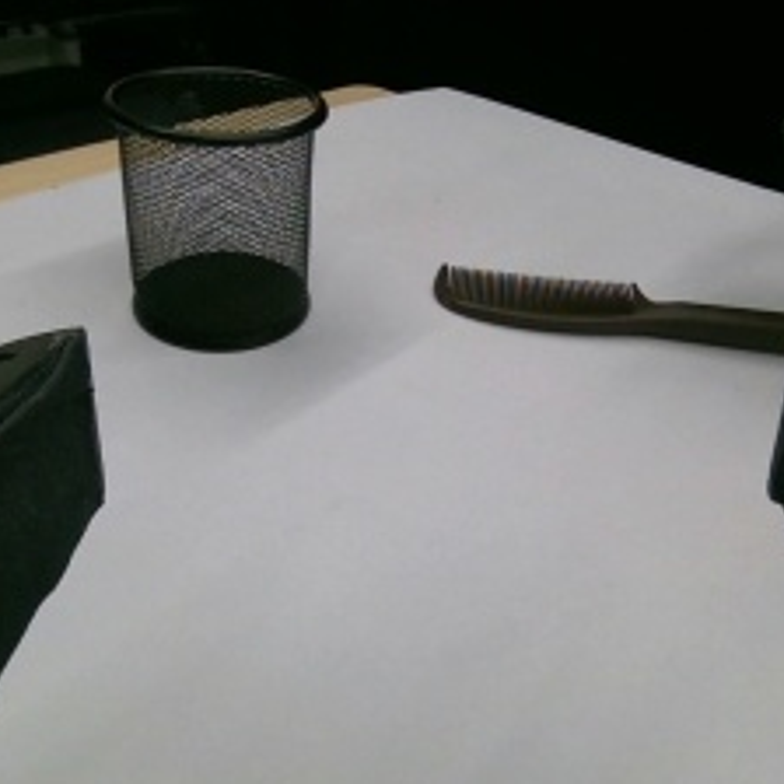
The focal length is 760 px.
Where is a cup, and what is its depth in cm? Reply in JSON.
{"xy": [194, 190], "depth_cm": 29.2}
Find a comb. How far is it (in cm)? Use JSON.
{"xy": [582, 306], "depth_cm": 38.3}
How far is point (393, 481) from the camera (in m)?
0.281
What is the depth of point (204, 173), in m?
0.288
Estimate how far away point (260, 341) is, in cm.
34.1
